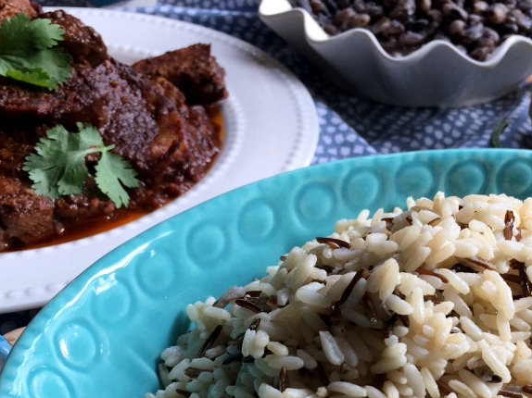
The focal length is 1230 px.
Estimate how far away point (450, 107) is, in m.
0.62
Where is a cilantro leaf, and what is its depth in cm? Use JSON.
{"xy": [72, 165], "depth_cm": 53.9}
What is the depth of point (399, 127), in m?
0.62
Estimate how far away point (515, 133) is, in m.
0.58
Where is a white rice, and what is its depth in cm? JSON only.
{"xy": [422, 392], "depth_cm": 35.1}
